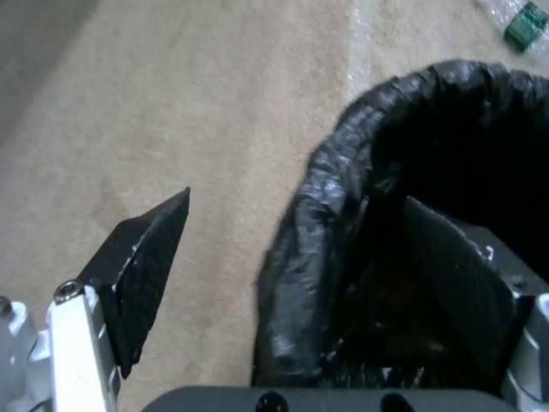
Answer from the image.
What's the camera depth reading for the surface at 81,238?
The camera is 360 millimeters from the surface at 81,238.

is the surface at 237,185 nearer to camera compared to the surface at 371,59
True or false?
true

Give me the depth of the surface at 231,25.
It's about 520 millimeters away.

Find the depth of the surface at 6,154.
The surface at 6,154 sits about 372 millimeters away.

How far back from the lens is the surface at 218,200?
Around 409 millimeters.

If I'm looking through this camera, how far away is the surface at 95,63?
441 millimeters, roughly.

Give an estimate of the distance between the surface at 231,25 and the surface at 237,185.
About 251 millimeters, straight-line.

